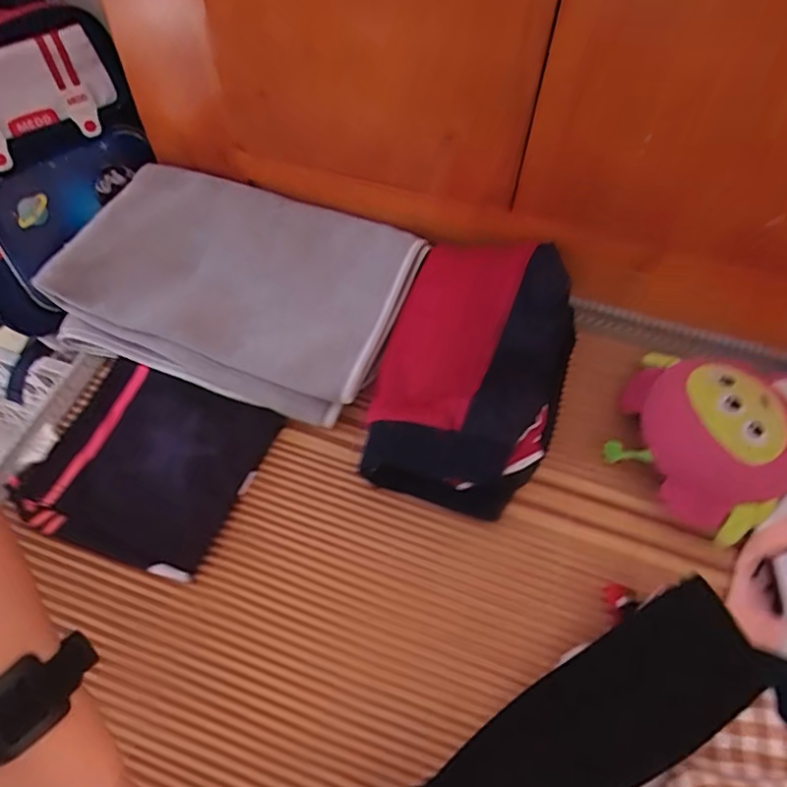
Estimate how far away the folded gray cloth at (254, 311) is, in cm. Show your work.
Edges: (60, 249), (379, 355)
True size ≈ 37.6 cm
Apparent size = sqrt((379 - 60)^2 + (355 - 249)^2) = 336 px
Focal length ≈ 580 px
Distance = focal length * true size / apparent size = 580 * 37.6 / 336 = 64.9 cm
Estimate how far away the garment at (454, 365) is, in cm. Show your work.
Edges: (517, 244), (441, 507)
True size ≈ 27.4 cm
Apparent size = sqrt((517 - 441)^2 + (507 - 244)^2) = 274 px
Distance = focal length * true size / apparent size = 580 * 27.4 / 274 = 58.0 cm
